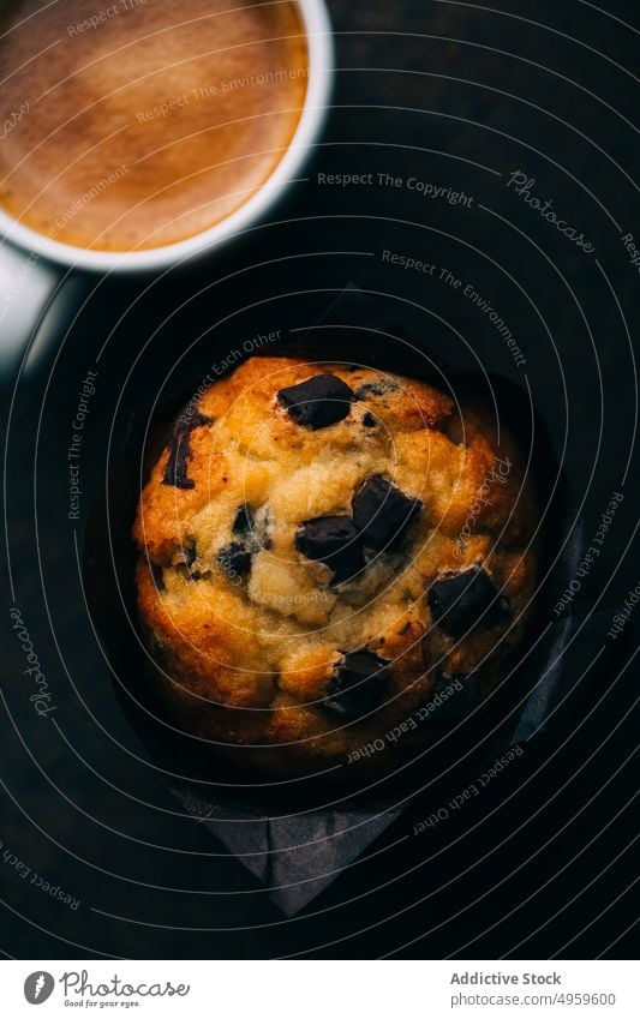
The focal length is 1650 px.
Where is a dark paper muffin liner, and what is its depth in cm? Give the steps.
Position in the image: (459, 753)
Endpoints: (252, 873), (468, 354)
Span in the image = √((468 - 252)² + (873 - 354)²) = 562 px
Physical span ≈ 10.0 cm
Distance = focal length × physical span / span in the image = 1650 × 10.0 / 562 = 29.4 cm
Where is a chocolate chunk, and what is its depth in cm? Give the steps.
Position in the image: (465, 601)
Endpoints: (428, 600), (507, 603)
Span in the image = √((507 - 428)² + (603 - 600)²) = 79 px
Physical span ≈ 1.3 cm
Distance = focal length × physical span / span in the image = 1650 × 1.3 / 79 = 27.2 cm
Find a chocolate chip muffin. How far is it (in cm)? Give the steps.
Position in the image: (332, 565)
Endpoints: (252, 767), (404, 378)
Span in the image = √((404 - 252)² + (767 - 378)²) = 418 px
Physical span ≈ 7.2 cm
Distance = focal length × physical span / span in the image = 1650 × 7.2 / 418 = 28.4 cm
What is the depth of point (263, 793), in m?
0.29
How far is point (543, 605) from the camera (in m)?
0.29
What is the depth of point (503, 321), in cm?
32.4
